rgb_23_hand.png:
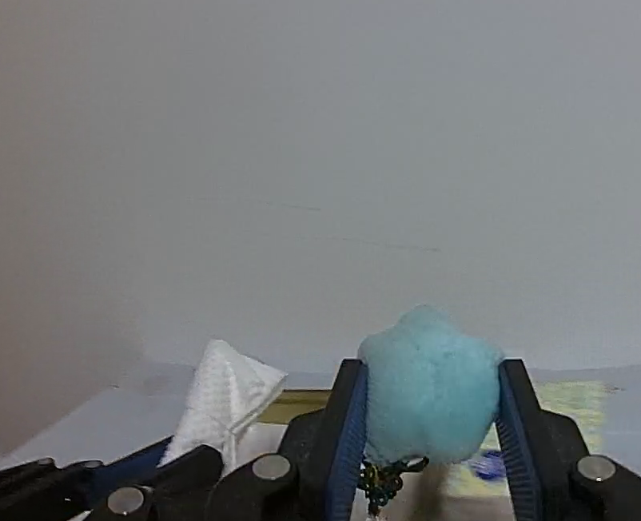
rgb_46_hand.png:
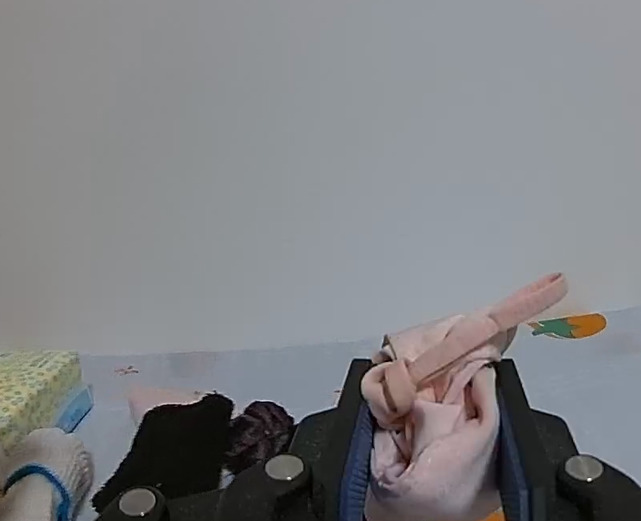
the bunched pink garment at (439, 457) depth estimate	0.09 m.
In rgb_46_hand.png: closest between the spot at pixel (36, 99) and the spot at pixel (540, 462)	The spot at pixel (540, 462).
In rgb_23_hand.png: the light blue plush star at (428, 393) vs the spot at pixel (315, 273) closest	The light blue plush star at (428, 393).
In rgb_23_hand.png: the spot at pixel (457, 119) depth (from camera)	0.44 m.
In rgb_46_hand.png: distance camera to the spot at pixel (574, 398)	0.34 m.
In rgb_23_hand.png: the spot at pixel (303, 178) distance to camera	0.53 m.
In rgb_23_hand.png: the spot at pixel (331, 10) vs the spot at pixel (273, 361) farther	The spot at pixel (273, 361).
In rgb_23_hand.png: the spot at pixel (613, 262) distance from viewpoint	0.42 m.
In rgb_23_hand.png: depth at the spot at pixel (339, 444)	0.10 m.
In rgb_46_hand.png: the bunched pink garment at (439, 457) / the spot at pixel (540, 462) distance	0.02 m.
